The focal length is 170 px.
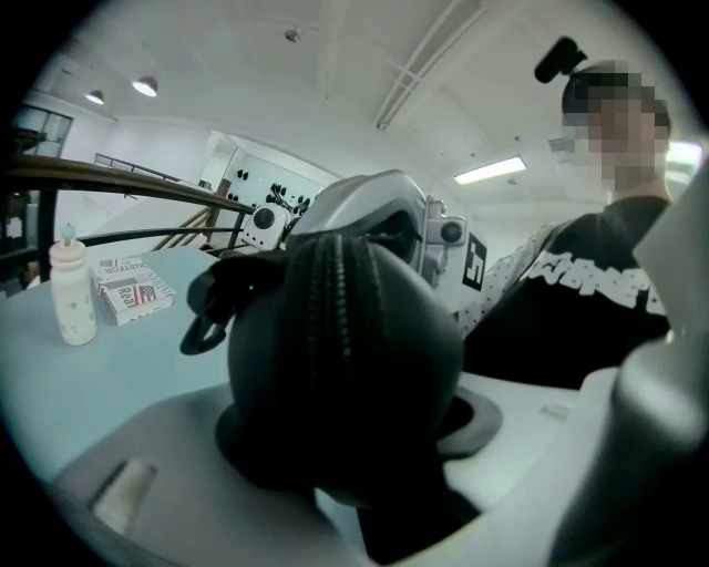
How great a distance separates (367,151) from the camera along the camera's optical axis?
9.096 feet

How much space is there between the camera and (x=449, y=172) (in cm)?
298.4

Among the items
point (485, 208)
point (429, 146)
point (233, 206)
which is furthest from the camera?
point (485, 208)

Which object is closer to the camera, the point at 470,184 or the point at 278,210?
the point at 278,210

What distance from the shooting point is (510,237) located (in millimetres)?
2719

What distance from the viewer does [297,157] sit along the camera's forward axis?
2613mm

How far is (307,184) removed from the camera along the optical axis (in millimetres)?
4411

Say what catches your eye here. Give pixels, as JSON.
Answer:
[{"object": "case", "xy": [332, 364]}]

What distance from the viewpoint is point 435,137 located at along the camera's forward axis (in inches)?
91.30

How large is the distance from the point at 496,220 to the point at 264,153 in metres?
6.203

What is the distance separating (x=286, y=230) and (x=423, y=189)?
10.324 feet

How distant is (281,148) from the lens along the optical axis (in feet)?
8.103

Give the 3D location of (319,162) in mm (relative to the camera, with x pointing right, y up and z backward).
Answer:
(-767, 2288, -2708)

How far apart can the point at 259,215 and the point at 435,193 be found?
3593 mm

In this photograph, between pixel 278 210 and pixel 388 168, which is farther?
pixel 388 168

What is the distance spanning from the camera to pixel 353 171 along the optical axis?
2879 mm

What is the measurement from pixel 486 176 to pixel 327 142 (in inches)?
111.31

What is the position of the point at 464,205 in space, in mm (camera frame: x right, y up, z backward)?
(2604, 1927, -3531)
